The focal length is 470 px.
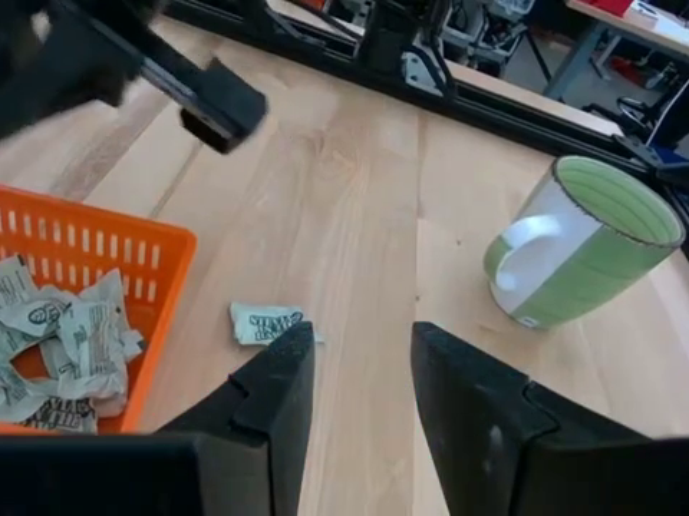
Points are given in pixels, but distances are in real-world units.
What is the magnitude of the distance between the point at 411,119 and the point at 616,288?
0.297 metres

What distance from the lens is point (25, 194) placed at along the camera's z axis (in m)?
0.211

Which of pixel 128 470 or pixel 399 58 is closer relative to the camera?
pixel 128 470

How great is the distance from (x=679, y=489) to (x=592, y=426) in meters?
0.024

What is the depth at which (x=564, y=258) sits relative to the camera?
0.292m

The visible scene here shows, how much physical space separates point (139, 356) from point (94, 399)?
0.090 ft

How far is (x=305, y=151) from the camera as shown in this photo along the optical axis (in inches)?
16.24

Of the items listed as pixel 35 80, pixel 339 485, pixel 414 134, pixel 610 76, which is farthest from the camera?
pixel 610 76

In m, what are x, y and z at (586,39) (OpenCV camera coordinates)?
(1.009, -0.918, 2.010)

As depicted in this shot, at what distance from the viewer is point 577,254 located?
287mm

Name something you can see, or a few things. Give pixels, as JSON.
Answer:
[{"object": "loose sachet", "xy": [272, 323]}]

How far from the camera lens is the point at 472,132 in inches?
21.51

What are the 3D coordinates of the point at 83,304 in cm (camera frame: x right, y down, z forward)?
(-12.4, 2.2, 21.1)

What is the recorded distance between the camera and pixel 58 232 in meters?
0.222

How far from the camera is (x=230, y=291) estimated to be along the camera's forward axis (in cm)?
28.3

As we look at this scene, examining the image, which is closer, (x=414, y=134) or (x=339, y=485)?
(x=339, y=485)

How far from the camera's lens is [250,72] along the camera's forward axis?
0.479 m

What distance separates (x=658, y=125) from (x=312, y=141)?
2440 millimetres
